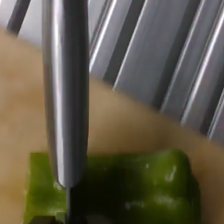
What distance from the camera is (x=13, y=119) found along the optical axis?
284 millimetres

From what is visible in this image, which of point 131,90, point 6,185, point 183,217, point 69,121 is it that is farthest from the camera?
point 131,90

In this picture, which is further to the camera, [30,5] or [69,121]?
[30,5]

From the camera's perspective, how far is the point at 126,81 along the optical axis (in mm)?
307

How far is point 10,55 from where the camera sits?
28.4 cm

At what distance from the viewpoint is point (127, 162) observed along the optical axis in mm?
241

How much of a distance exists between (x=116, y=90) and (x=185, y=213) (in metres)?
0.097

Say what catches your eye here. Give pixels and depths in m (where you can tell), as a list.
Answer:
- knife (65, 66): 0.146 m
- green chili chunk (133, 194)

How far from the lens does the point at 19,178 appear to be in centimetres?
28.5

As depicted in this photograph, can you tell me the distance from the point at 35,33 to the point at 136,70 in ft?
0.259

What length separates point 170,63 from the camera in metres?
0.311

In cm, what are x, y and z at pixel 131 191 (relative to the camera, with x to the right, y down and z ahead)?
(1.1, 4.5, 23.8)

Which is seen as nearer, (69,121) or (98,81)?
(69,121)

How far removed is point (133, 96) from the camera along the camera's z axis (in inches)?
12.05

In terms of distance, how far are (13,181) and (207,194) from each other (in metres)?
0.134

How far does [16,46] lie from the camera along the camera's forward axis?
0.284 metres

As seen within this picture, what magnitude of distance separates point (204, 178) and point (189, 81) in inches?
2.76

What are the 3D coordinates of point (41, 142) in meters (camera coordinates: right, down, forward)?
(-0.048, 0.021, 0.286)
